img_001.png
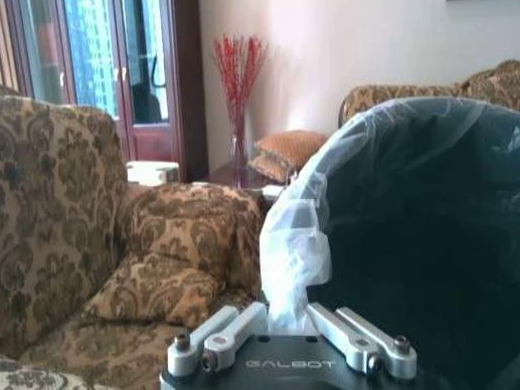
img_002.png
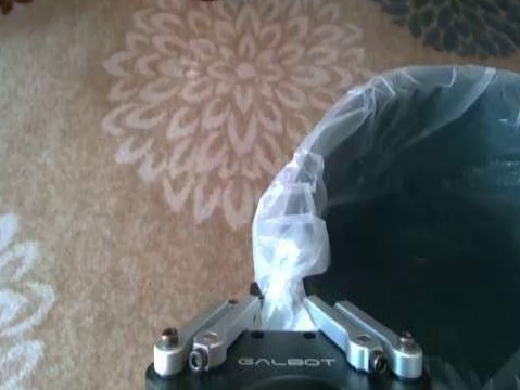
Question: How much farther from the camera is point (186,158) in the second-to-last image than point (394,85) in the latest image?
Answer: 90 inches.

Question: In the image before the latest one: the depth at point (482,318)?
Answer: 10 inches.

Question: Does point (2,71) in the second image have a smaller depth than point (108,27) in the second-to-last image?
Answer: Yes.

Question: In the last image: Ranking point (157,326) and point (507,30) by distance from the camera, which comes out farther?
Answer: Point (507,30).

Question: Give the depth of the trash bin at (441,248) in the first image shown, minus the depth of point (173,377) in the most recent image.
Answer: 5 inches.

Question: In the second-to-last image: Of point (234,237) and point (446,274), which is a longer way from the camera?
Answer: Point (234,237).

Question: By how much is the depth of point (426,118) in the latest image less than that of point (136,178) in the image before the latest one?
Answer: 76 inches.

